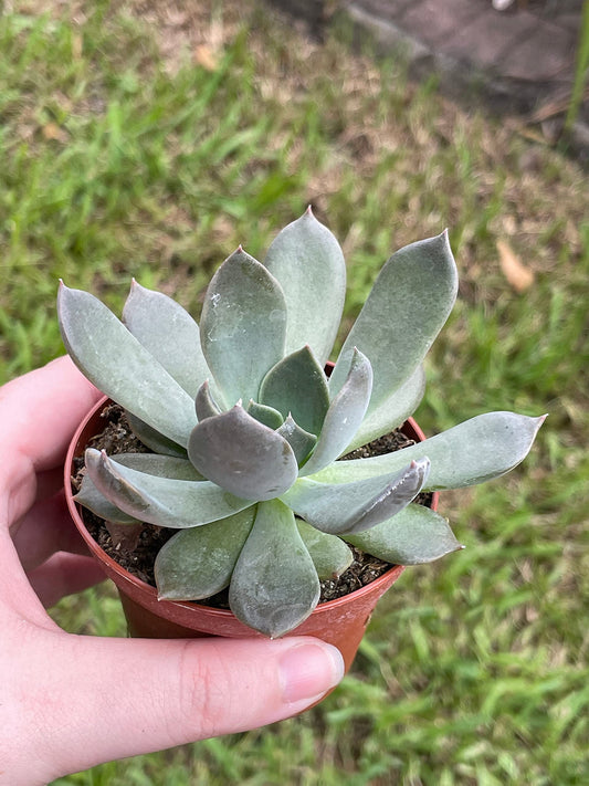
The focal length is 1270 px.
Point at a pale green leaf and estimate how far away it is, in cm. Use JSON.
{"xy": [452, 452], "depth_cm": 27.3}
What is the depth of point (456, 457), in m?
0.272
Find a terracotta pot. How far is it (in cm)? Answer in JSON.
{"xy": [223, 622], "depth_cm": 27.0}
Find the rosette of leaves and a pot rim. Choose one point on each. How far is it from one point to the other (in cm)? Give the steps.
Rosette of leaves: at (281, 421), depth ≈ 27.2 cm
Pot rim: at (150, 588), depth ≈ 27.0 cm
Difference in the image plane ≈ 4.5 cm
Depth difference = 27.2 - 27.0 = 0.2 cm
Distance = sqrt(difference in the image plane^2 + depth difference^2) = sqrt(4.5^2 + 0.2^2) = 4.5 cm
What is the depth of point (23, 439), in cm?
32.2
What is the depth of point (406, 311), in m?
0.277
